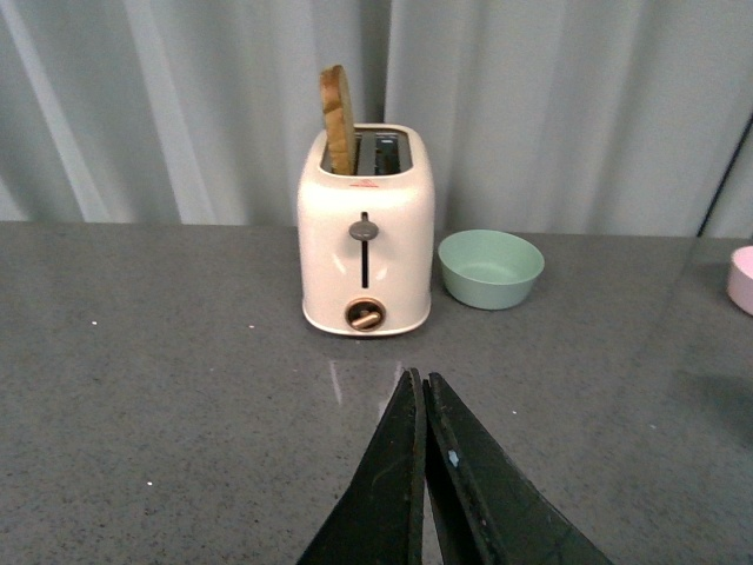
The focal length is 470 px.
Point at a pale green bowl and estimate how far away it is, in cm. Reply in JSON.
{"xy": [492, 267], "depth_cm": 60.1}
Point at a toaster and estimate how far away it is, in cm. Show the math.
Position in the image: (365, 223)
Edge pixels: (299, 230), (433, 230)
Apparent size = 433 - 299 = 134 px
Physical size ≈ 12.1 cm
Distance from the camera = focal length * physical size / apparent size = 470 * 12.1 / 134 = 42.4 cm
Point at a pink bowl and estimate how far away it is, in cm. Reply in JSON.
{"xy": [741, 271], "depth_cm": 53.7}
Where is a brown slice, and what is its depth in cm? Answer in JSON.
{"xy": [333, 81], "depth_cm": 42.2}
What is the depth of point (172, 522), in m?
0.322
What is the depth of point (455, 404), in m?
0.086
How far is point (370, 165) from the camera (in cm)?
46.3
